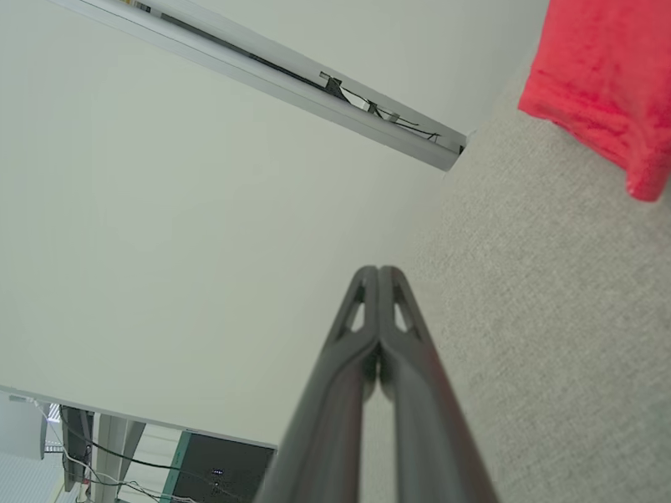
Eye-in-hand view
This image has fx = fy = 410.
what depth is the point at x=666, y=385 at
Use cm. Roughly 12.5 centimetres.
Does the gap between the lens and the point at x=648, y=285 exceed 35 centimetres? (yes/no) No.
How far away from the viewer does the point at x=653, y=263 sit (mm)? Roughly 143 millimetres.
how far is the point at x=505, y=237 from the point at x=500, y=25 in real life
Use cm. Roughly 48.2 centimetres.
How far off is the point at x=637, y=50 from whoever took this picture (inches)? Roughly 5.0 inches.
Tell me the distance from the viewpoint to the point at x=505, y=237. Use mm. Roughly 244 millimetres.
